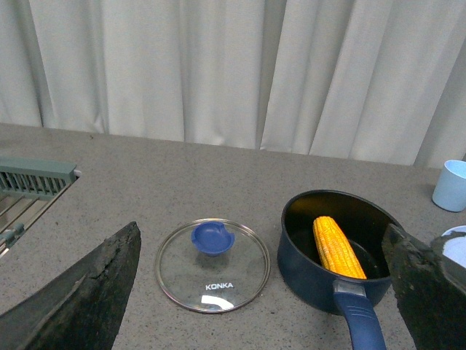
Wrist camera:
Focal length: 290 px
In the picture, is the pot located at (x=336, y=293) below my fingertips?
yes
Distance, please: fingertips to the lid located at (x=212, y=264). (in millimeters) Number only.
342
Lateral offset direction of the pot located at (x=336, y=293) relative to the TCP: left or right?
right
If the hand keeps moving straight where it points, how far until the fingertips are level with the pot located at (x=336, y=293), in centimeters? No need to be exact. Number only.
13
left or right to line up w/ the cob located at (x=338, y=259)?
right
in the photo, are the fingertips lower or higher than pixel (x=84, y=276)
higher
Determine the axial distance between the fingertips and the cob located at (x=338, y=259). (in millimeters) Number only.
193
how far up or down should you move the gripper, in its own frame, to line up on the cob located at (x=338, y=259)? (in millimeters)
down 209
